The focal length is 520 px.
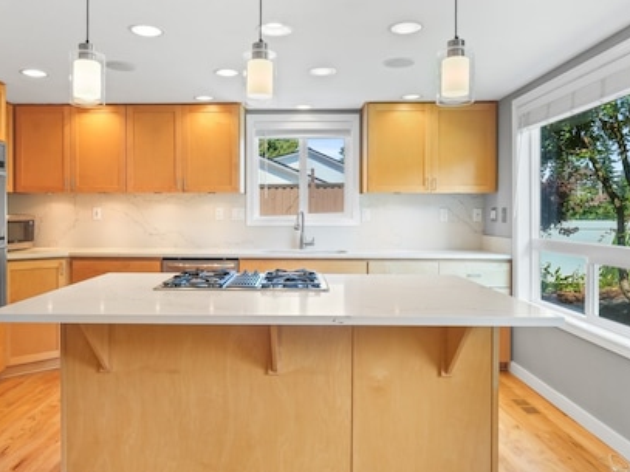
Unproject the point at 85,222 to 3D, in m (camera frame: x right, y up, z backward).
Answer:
(-2.04, 0.12, -4.51)

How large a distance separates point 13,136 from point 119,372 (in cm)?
308

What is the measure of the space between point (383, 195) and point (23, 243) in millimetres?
3014

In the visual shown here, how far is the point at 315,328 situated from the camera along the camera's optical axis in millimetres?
2013

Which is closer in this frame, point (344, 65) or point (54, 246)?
point (344, 65)

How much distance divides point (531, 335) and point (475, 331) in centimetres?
187

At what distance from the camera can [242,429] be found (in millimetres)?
2035

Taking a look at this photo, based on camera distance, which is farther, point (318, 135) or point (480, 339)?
point (318, 135)

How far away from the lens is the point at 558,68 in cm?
324

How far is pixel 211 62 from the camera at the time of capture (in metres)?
3.11

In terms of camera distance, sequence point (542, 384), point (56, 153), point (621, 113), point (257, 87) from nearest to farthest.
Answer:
point (257, 87) → point (621, 113) → point (542, 384) → point (56, 153)

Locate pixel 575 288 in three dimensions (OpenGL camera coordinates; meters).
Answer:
(1.59, -0.32, -3.25)

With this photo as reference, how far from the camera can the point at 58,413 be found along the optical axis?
2992 millimetres

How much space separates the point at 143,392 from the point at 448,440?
1.21m

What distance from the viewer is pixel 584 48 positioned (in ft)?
9.53

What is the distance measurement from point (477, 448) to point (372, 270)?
197 cm

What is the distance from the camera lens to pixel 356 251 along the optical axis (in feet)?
14.8

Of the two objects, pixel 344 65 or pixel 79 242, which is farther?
pixel 79 242

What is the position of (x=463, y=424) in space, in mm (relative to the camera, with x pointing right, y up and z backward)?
(574, -733, -2046)

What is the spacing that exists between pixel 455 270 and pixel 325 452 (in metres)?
2.22

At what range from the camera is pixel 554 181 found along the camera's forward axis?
137 inches

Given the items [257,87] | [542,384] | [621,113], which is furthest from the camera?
[542,384]

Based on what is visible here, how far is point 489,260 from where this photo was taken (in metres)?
3.93
